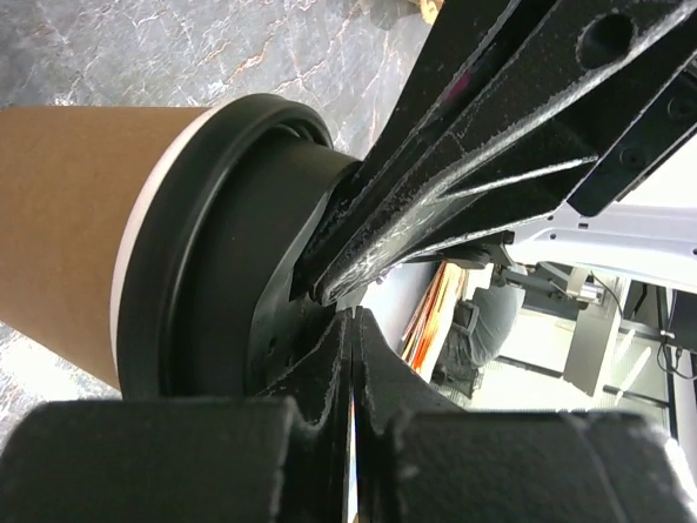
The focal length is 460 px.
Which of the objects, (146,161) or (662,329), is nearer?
(146,161)

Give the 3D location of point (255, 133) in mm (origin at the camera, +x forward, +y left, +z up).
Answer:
(95, 19, 26)

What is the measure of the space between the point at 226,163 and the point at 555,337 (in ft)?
14.67

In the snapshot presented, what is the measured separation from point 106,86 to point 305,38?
156 millimetres

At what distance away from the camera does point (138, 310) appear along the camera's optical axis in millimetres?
80

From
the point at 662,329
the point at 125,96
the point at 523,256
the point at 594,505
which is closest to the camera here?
the point at 594,505

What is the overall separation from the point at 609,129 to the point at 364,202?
0.06 meters

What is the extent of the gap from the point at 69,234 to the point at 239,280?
3.7cm

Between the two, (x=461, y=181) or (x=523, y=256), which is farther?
(x=523, y=256)

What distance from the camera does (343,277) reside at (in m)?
0.11

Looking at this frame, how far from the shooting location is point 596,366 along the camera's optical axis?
1.02m

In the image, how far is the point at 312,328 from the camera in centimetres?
12.4

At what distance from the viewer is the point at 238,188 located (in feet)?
0.30

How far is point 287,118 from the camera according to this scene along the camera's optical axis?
0.11 m

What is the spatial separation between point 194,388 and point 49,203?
5.0 cm

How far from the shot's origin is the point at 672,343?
883mm

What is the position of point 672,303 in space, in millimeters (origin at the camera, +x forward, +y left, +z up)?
(897, -646, -84)

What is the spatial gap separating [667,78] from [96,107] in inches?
5.34

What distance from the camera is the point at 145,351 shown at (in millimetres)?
82

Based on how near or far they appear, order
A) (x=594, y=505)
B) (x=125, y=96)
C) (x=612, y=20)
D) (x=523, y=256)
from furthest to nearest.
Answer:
(x=523, y=256) → (x=125, y=96) → (x=612, y=20) → (x=594, y=505)

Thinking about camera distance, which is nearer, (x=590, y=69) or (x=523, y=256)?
(x=590, y=69)

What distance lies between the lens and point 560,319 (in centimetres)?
404.1

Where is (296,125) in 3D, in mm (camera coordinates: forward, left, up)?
(113, 13, 33)
